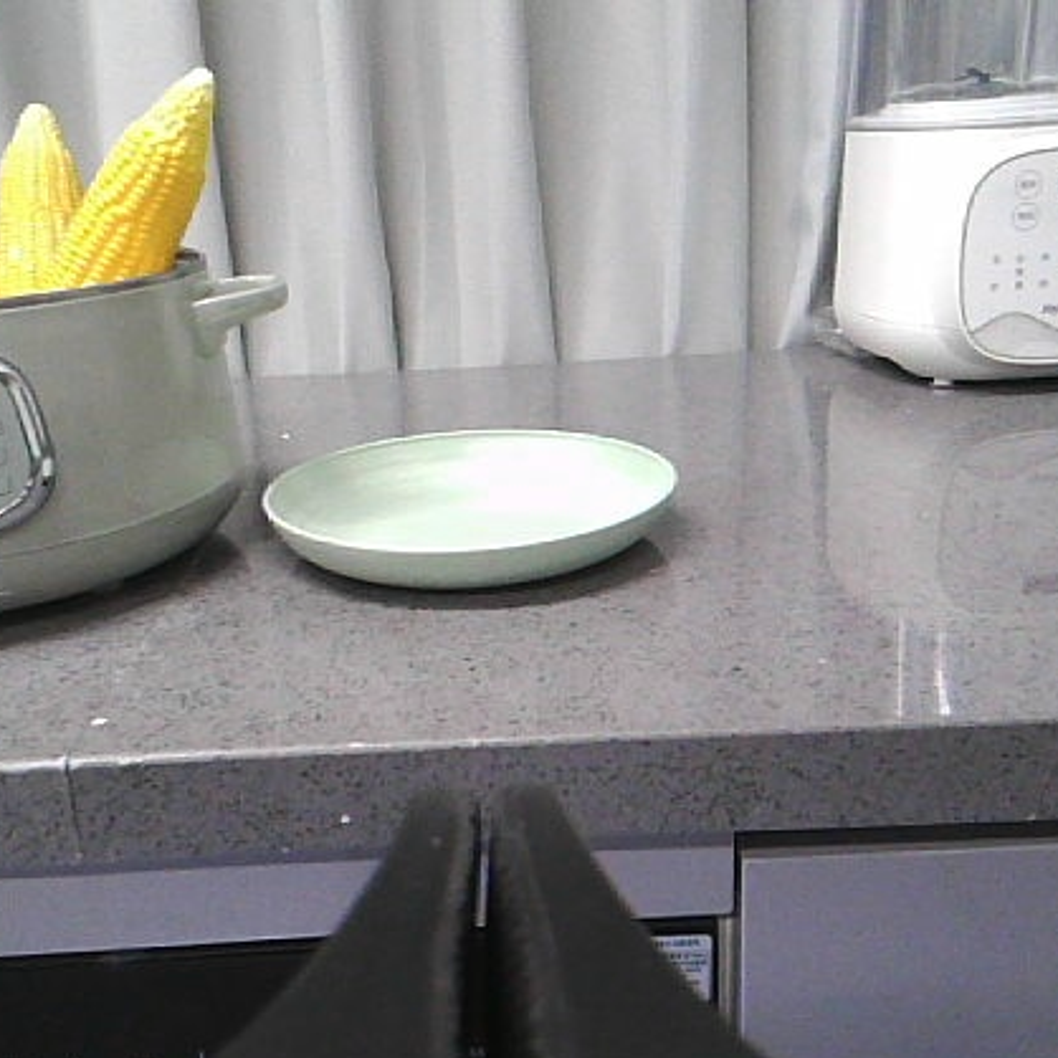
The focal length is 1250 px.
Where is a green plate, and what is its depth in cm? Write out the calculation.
Location: (466, 504)
Endpoints: (264, 511), (664, 511)
Size in pixels = 664 - 264 = 400 px
True size ≈ 18.6 cm
Depth = focal length × true size / size in pixels = 1250 × 18.6 / 400 = 58.1 cm
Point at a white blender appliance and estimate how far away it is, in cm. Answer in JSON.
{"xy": [1018, 206], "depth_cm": 77.3}
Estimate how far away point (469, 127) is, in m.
0.959
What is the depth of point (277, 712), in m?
0.446
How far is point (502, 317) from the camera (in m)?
1.008
